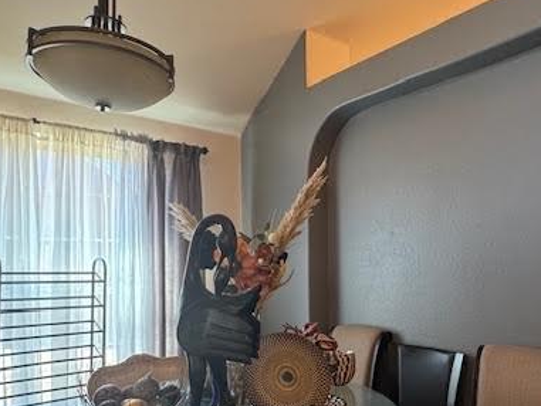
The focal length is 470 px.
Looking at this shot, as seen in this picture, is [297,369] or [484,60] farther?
[484,60]

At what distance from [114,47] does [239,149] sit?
8.69ft

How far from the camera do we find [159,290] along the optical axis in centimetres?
328

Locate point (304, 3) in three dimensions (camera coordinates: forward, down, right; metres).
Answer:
(2.78, -1.11, 0.20)

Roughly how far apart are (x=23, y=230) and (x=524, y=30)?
284cm

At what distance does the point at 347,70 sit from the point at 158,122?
1469 millimetres

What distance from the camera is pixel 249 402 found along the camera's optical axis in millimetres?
1574

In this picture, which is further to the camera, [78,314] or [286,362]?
[78,314]

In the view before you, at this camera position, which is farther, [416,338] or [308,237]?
[308,237]

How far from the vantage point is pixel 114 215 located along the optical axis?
3228 millimetres

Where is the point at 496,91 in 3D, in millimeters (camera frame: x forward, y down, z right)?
(2334, -549, 1127)

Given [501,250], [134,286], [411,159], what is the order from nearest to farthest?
[501,250] < [411,159] < [134,286]

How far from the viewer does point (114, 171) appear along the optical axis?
327 cm

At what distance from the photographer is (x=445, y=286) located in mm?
2444

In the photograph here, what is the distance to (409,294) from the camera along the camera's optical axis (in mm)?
2618

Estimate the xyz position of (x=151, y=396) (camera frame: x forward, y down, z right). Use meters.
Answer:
(1.58, 0.67, -0.41)

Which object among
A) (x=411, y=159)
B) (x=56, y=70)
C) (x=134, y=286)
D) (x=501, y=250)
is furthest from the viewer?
(x=134, y=286)

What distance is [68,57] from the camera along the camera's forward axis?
135cm

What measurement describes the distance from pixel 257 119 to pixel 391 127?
3.88 ft

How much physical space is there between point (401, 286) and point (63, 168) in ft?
7.25

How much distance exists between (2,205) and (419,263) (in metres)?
2.43

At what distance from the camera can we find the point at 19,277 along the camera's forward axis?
2.82 metres

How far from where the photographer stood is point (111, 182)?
3.25 m
